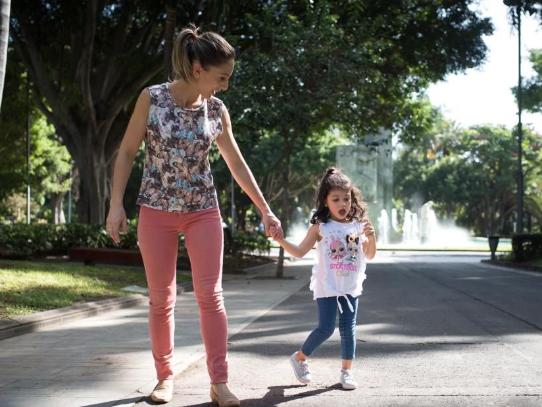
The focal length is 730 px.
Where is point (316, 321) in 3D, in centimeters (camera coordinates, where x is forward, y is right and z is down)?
(855, 53, 137)

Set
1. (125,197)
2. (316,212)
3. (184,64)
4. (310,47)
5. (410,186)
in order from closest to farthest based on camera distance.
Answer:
1. (184,64)
2. (316,212)
3. (310,47)
4. (125,197)
5. (410,186)

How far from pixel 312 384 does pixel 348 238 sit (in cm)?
99

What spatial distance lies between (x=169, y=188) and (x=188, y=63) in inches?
27.5

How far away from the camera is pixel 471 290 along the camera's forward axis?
12.4m

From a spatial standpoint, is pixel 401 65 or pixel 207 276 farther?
pixel 401 65

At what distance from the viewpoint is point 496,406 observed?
403 centimetres

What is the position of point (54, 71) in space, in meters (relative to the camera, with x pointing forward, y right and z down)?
(23.20, -6.75, -4.12)

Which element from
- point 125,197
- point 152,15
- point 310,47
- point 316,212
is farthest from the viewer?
point 125,197

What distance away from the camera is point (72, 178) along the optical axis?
50136 mm

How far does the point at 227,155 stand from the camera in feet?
14.7

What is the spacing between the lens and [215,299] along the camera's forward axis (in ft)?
13.6

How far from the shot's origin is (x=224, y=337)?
4.17 meters

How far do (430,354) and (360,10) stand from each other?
15280mm

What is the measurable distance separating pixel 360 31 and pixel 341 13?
1.55 metres

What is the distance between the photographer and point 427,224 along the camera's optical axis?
5224 centimetres

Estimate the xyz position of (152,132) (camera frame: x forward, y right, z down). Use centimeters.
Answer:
(415, -67, -40)

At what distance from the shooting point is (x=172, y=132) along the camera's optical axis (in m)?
4.12

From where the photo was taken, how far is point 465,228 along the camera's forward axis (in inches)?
2851

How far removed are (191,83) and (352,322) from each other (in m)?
1.78

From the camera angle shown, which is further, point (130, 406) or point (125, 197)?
point (125, 197)

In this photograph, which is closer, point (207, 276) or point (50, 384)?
point (207, 276)

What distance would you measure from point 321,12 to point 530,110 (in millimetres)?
13444
